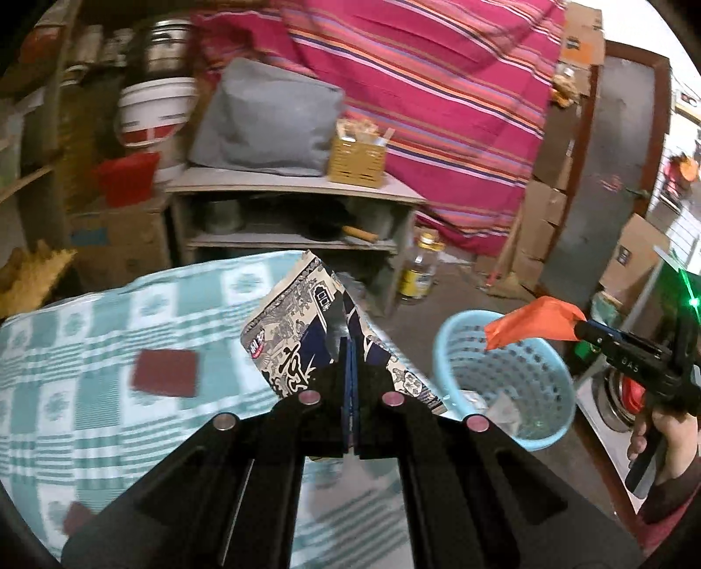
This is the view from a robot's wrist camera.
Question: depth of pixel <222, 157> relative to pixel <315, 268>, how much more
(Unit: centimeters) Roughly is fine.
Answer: 59

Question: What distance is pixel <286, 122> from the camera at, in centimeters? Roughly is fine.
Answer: 66

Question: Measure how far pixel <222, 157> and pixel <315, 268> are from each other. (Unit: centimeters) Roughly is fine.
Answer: 82

